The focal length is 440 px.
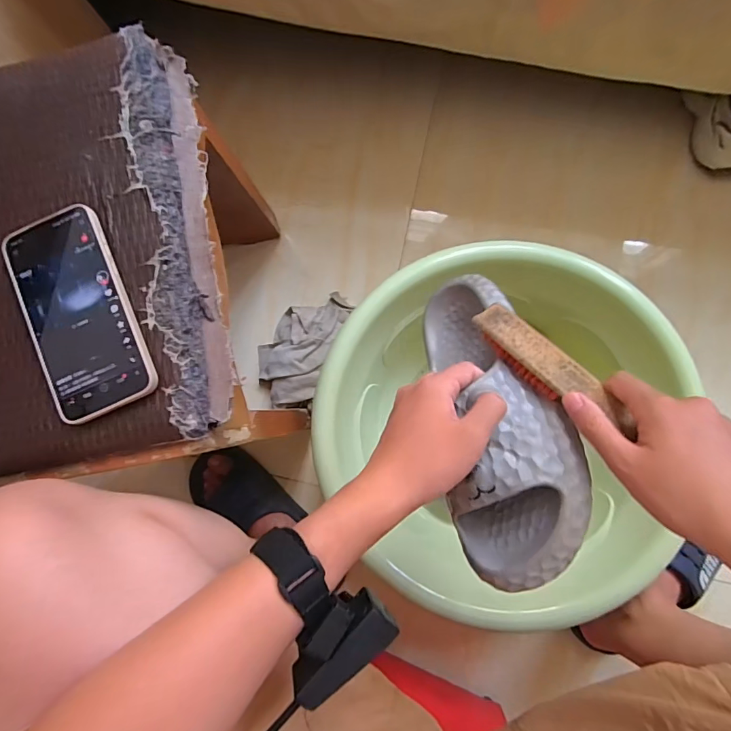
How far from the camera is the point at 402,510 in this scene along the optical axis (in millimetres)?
296

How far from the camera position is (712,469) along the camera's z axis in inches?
10.51

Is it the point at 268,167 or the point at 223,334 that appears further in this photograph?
the point at 268,167

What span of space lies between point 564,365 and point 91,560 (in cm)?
36.3

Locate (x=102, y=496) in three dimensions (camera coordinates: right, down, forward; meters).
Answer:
(-0.190, 0.095, 0.322)

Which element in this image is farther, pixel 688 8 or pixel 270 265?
pixel 270 265

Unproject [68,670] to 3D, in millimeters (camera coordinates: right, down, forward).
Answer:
(-167, 172, 251)

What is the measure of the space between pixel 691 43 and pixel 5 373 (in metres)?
0.866

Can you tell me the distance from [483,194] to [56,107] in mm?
620

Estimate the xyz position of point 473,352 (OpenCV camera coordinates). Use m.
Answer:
(0.109, -0.013, 0.447)

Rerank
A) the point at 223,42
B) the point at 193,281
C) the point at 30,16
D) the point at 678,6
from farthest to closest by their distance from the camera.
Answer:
the point at 223,42 > the point at 30,16 > the point at 678,6 > the point at 193,281

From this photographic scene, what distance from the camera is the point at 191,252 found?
0.389 m

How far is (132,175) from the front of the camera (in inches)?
14.54

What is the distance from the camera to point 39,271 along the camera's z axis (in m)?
0.359

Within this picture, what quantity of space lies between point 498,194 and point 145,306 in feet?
2.084

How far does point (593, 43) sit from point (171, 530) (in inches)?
30.58

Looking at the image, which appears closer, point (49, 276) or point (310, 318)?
point (49, 276)

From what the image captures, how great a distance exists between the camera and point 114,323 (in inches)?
13.71

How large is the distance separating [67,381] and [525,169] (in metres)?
0.750

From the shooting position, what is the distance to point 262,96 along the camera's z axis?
0.845m

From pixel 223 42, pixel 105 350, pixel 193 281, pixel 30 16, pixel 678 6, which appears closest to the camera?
pixel 105 350

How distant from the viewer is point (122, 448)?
35.5cm

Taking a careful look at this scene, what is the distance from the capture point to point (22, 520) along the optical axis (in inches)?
10.60
